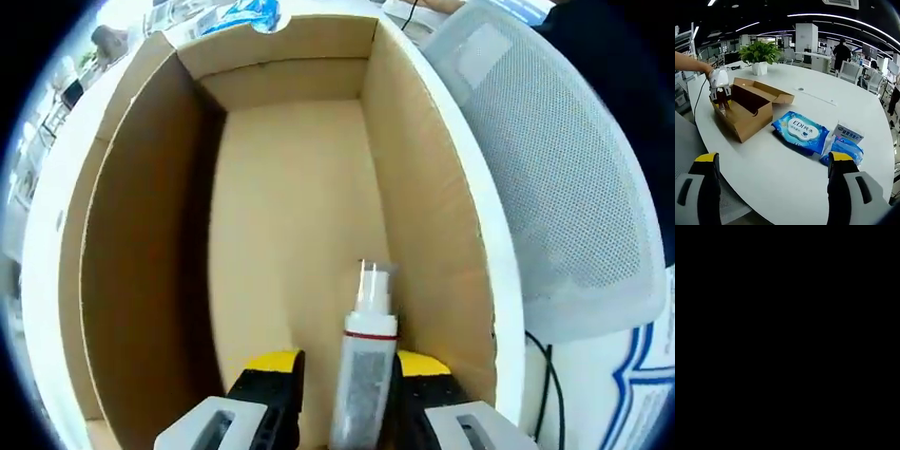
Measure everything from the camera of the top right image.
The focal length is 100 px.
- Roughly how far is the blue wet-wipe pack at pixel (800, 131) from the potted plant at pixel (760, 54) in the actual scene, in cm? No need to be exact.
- 72 centimeters
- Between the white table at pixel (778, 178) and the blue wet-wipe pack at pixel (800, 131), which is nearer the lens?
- The white table
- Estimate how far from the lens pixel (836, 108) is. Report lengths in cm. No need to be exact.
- 49 centimeters
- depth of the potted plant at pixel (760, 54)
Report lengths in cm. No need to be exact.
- 70 centimeters
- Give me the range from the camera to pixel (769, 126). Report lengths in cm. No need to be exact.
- 38 centimeters
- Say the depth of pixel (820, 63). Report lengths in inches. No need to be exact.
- 110 inches
